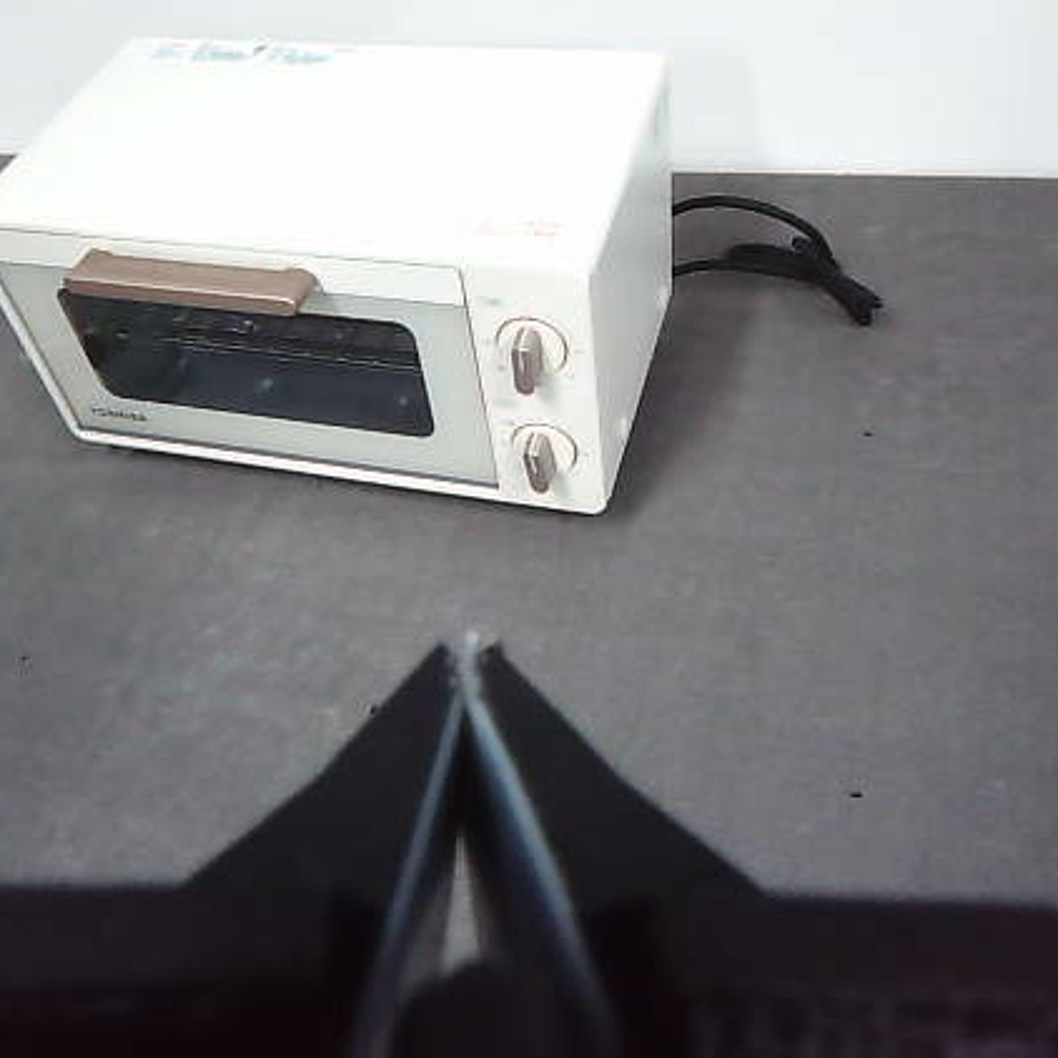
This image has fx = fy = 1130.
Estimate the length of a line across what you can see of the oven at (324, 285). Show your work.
True size ~ 26.4 cm
Endpoints: (318, 474), (332, 48)
Size in the image = sqrt((332 - 318)**2 + (474 - 48)**2) = 426 px
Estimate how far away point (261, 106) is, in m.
0.670
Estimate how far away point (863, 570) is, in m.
0.640
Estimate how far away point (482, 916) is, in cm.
12.0
